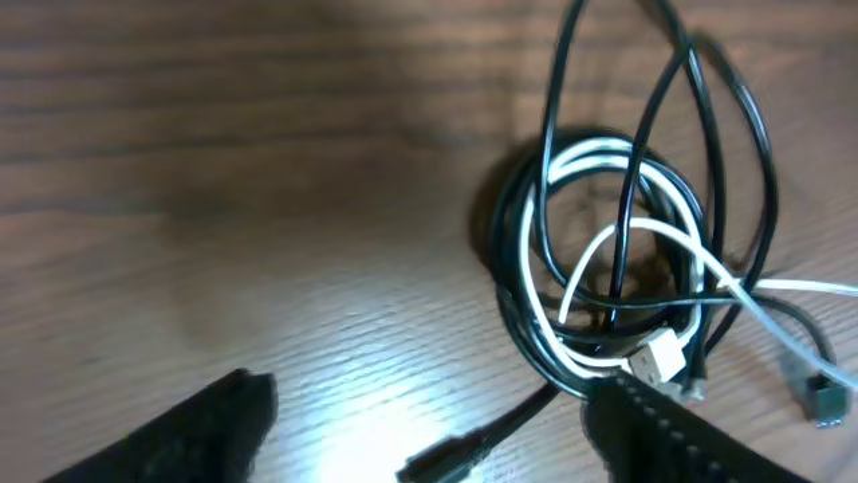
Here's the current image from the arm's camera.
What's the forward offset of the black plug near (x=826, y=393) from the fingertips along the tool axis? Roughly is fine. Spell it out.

Eight centimetres.

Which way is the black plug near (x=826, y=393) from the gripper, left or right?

Right.

